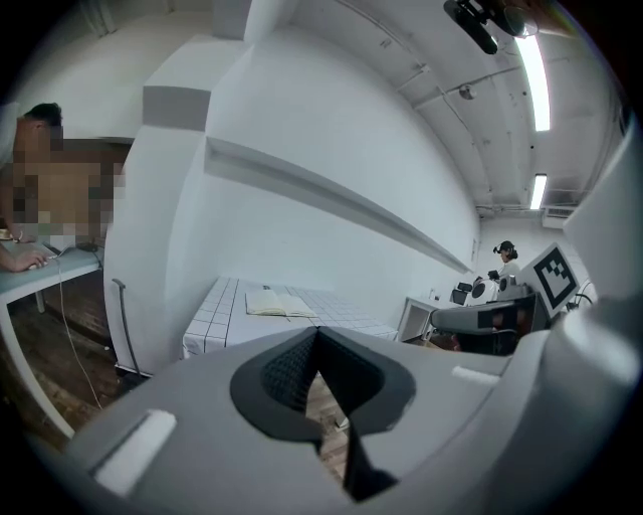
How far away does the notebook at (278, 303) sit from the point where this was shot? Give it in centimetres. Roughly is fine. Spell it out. Sixty-four centimetres.
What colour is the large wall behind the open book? White
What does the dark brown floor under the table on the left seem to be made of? Wood
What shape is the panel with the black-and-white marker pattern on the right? Square
